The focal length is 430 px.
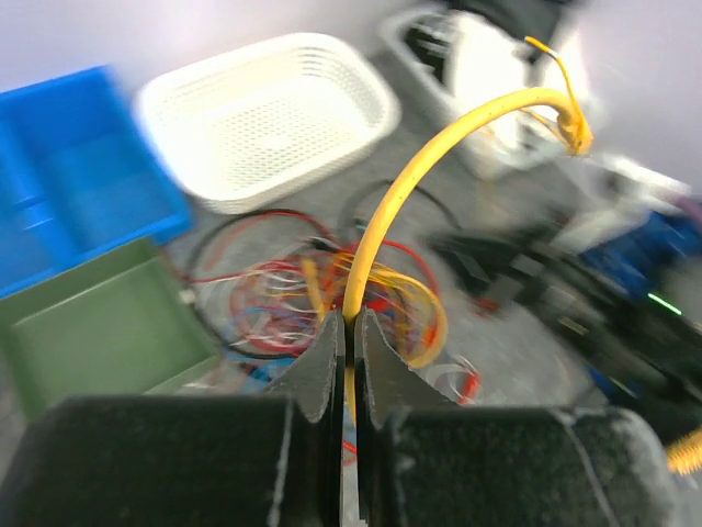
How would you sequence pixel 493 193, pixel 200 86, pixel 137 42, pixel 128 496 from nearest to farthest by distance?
pixel 128 496 < pixel 137 42 < pixel 200 86 < pixel 493 193

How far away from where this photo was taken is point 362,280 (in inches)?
5.36

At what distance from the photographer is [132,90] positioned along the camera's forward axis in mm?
637

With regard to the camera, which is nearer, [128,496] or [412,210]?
[128,496]

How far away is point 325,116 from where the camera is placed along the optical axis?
749mm

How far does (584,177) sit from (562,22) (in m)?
0.274

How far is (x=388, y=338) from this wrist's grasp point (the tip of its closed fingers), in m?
0.462

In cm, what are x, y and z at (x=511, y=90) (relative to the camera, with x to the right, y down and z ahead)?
(24.5, -27.7, 67.9)

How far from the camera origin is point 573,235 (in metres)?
0.327

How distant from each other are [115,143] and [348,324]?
677 mm

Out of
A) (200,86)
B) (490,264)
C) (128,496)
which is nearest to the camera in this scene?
(128,496)

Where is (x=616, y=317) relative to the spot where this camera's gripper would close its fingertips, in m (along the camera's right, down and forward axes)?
(0.196, 0.021, 0.169)

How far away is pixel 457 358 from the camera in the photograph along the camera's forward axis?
613 millimetres

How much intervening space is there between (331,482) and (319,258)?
1.887 feet

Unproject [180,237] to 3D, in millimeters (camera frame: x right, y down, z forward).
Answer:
(-254, -39, 615)

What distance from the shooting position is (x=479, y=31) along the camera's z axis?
0.682 metres

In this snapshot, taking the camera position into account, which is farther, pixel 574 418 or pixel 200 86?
pixel 200 86

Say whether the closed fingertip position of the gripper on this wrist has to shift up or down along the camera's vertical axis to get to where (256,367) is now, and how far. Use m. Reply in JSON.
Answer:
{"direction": "down", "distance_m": 0.113}

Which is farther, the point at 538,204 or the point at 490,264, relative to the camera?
the point at 538,204

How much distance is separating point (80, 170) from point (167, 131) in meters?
0.138

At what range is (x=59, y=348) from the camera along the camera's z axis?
1.725 ft

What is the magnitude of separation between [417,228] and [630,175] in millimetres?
416

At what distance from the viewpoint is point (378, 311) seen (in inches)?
24.07

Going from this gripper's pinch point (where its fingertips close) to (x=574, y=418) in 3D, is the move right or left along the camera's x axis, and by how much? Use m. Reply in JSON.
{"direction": "right", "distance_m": 0.018}

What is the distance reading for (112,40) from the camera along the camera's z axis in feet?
1.842

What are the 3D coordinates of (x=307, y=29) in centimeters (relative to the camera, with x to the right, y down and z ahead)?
(-8.4, -40.2, 72.7)

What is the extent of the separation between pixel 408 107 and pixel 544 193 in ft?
0.969
